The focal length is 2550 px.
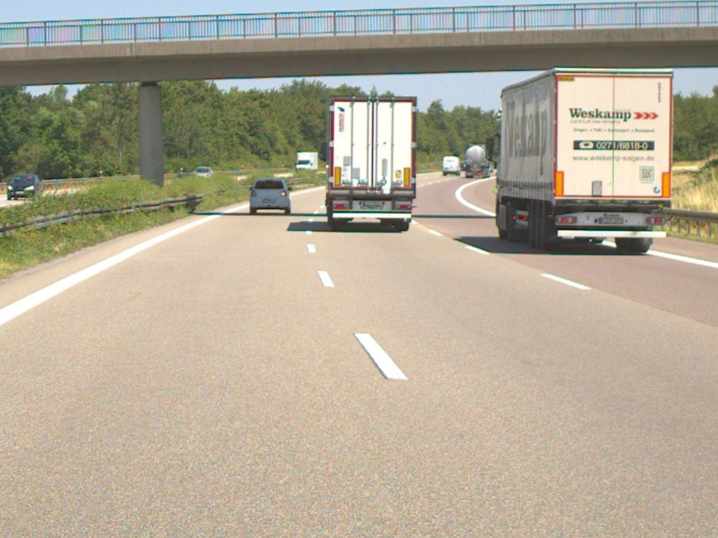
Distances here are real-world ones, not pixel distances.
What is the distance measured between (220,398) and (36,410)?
1528 millimetres

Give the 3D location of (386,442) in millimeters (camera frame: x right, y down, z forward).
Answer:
(159, 1002, 14848)

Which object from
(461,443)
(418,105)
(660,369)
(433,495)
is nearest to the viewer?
(433,495)

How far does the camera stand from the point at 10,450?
1415 centimetres

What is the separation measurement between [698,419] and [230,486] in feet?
16.5

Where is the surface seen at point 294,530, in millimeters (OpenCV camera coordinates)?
(-282, 1123, 11084)

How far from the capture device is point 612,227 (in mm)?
54398

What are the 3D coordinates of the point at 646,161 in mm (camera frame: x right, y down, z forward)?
(6074, -2269, 54292)

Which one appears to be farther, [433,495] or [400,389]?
[400,389]

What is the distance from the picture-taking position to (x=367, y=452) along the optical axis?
14.3 meters

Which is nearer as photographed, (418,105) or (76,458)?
(76,458)

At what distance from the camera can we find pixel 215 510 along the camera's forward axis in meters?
11.8

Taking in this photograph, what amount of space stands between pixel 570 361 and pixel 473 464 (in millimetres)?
7871

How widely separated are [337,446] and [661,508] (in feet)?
9.55

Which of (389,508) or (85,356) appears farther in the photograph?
(85,356)

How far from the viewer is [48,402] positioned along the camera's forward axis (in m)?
17.3

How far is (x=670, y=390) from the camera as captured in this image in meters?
19.0

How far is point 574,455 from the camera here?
47.0 ft

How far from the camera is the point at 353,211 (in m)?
74.8

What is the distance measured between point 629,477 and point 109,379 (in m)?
6.64

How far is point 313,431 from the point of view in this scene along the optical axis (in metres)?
15.5

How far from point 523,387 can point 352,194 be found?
5781 cm

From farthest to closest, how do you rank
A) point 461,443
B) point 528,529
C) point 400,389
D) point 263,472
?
point 400,389 > point 461,443 > point 263,472 > point 528,529
